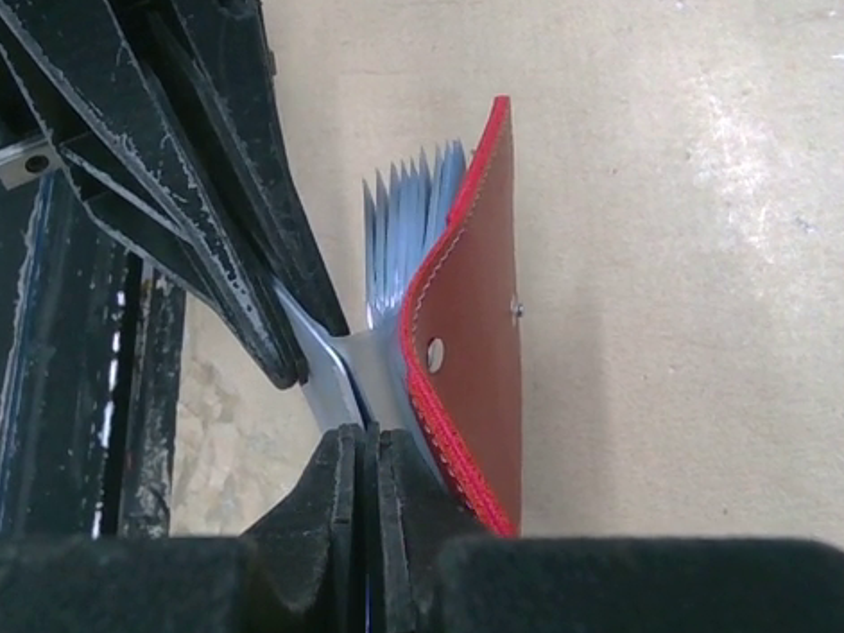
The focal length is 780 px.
The lateral offset of the red cover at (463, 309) from the gripper fingertips is 1.9 cm right.
The forward distance from the fingertips along the gripper's pointing direction to the red cover is 2.7 cm.
